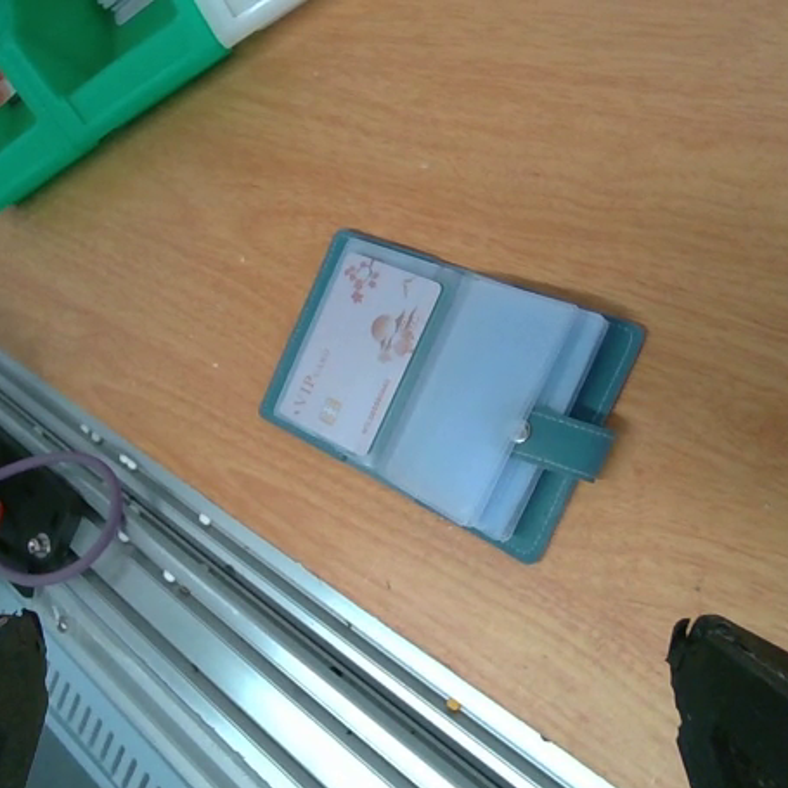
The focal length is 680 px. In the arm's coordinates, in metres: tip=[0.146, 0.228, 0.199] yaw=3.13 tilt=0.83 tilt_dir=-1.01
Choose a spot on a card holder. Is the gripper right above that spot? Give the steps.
Card holder: at (416, 373)
Spot straight below the gripper: (614, 597)
Error right in the image ≈ -0.073 m
Error up in the image ≈ 0.093 m
Image right, in the arm's axes = (cos(yaw), sin(yaw)) = (cos(3.13), sin(3.13)) = (-1.000, 0.012)
Image up, in the arm's axes = (-sin(yaw), cos(yaw)) = (-0.012, -1.000)
Move = error right × image right + error up × image up = -0.073 × (-1.000, 0.012) + 0.093 × (-0.012, -1.000) = (0.072, -0.094) m
New position = tip + move = (0.146, 0.228) + (0.072, -0.094) = (0.218, 0.134) m
Distance to move = √(0.072² + (-0.094)²) = 0.118 m
Lined up (within 0.02 m)? 0.118 ≥ 0.02, so no
